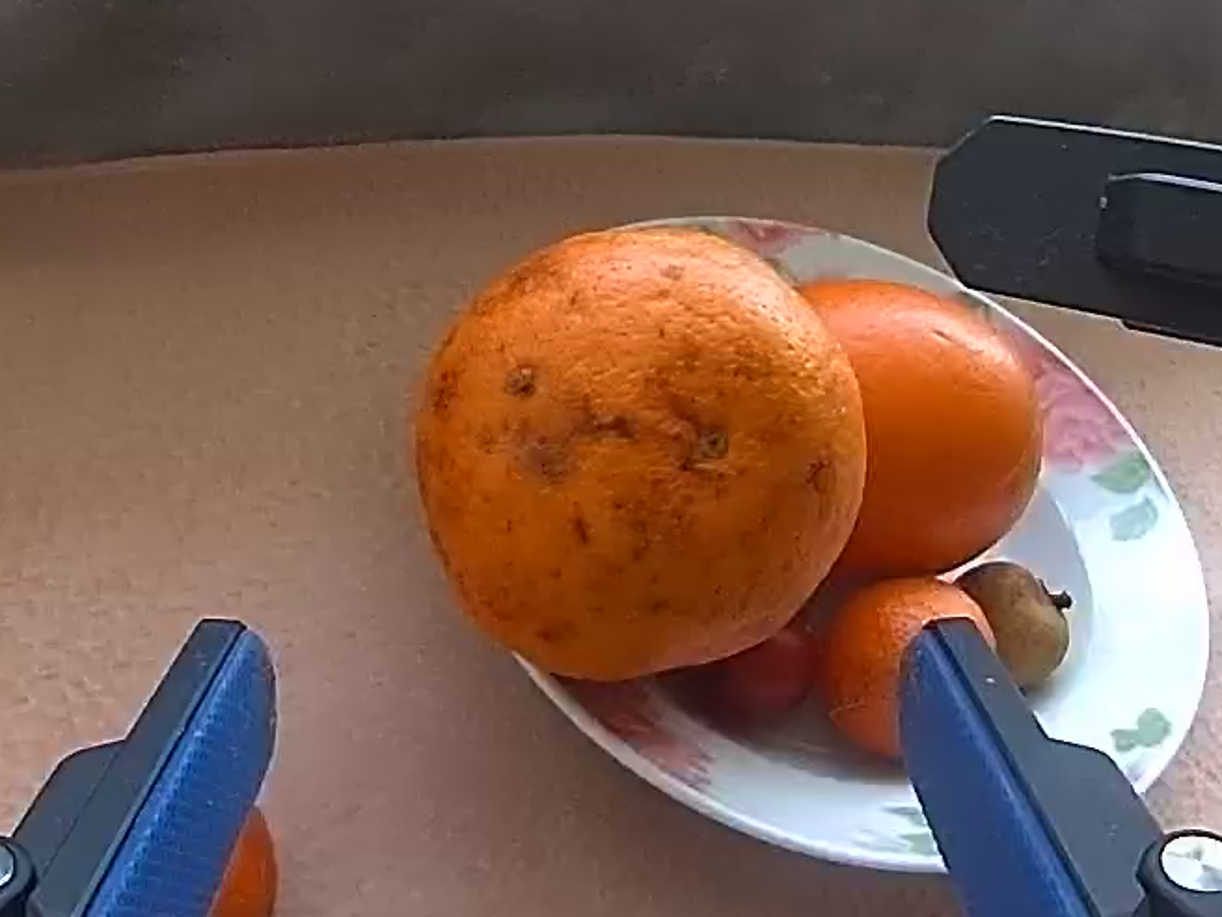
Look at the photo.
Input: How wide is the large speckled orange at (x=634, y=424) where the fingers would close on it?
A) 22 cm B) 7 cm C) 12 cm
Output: B) 7 cm
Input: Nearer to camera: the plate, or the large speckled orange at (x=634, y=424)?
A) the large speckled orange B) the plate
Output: A) the large speckled orange
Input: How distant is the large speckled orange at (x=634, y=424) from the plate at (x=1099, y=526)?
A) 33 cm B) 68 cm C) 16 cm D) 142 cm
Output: C) 16 cm
